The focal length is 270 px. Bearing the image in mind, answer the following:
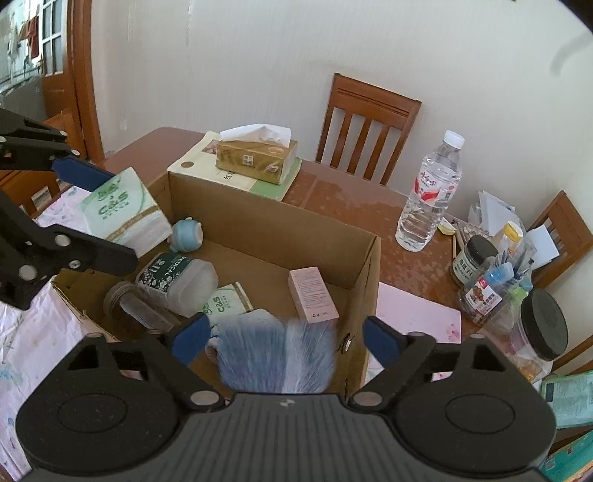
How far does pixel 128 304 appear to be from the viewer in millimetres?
260

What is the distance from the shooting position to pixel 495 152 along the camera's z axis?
910mm

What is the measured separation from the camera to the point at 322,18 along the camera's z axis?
822mm

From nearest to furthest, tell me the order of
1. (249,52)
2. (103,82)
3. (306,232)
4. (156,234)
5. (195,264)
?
1. (156,234)
2. (195,264)
3. (306,232)
4. (249,52)
5. (103,82)

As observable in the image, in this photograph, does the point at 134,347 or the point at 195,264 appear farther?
the point at 195,264

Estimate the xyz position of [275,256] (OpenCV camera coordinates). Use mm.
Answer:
(-14, 3, 373)

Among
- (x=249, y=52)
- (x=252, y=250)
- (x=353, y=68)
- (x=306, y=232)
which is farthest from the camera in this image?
(x=249, y=52)

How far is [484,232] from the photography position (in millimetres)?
539

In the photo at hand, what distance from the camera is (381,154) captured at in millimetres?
1122

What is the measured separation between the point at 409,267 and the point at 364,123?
86.8 centimetres

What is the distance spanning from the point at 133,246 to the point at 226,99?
1.36 m

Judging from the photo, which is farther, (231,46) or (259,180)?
(231,46)

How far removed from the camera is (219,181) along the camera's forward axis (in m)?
0.48

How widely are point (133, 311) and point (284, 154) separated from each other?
1.151ft

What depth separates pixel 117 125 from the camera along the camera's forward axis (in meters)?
1.58

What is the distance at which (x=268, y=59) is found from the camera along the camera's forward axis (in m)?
1.02

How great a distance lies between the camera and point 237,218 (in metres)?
0.35

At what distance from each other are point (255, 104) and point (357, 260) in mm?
1162

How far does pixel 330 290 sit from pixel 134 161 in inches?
19.57

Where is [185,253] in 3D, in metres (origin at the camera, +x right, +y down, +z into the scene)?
(-0.143, -0.002, 0.373)

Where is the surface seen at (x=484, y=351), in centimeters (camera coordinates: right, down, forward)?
(6.6, 3.2, 7.1)

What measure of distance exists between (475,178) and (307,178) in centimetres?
97.8

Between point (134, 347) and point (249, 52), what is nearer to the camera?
point (134, 347)
